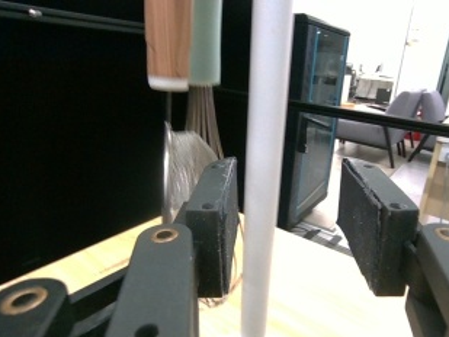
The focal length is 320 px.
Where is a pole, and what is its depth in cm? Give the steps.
Location: (266, 145)
Edges: (246, 173), (281, 174)
Size in the image = sqrt((281 - 246)**2 + (174 - 173)**2) = 35 px
True size ~ 1.9 cm
Distance = focal length * true size / size in the image = 320 * 1.9 / 35 = 17.4 cm
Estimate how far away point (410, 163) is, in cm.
332.2
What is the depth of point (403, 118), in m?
1.043
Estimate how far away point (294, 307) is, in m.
0.418
